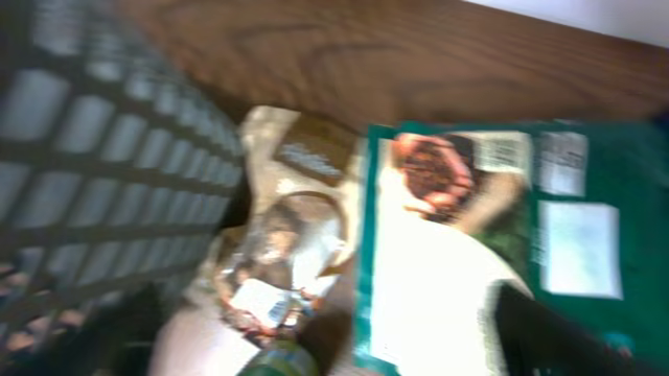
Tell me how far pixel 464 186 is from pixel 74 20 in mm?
236

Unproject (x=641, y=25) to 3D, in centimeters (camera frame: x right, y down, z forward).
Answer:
(25.7, -13.3, 27.9)

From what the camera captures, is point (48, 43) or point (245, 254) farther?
point (245, 254)

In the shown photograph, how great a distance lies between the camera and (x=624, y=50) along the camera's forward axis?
294 mm

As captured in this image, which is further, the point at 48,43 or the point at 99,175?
the point at 99,175

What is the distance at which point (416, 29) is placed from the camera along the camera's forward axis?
1.102 ft

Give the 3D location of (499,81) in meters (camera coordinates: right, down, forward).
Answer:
(0.155, -0.097, 0.312)

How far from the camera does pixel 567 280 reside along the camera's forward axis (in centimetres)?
22.1

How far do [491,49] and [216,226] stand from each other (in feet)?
0.989

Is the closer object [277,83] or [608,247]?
[608,247]

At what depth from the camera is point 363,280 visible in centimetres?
26.3

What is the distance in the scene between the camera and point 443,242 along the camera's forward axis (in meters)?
0.242

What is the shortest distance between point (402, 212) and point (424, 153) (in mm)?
47

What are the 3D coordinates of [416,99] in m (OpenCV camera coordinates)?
(0.082, -0.084, 0.327)

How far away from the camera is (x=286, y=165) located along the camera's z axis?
30.1 cm

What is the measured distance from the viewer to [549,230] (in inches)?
8.93

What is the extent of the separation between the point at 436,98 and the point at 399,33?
78 mm

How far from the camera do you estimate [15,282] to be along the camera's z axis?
0.482 ft

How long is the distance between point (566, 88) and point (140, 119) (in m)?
0.337

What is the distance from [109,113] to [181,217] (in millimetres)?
102

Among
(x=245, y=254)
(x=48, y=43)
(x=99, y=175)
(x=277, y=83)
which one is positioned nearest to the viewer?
(x=48, y=43)

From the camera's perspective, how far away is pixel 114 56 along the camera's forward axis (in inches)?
6.01

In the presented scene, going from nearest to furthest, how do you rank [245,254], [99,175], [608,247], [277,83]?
[99,175] < [608,247] < [245,254] < [277,83]
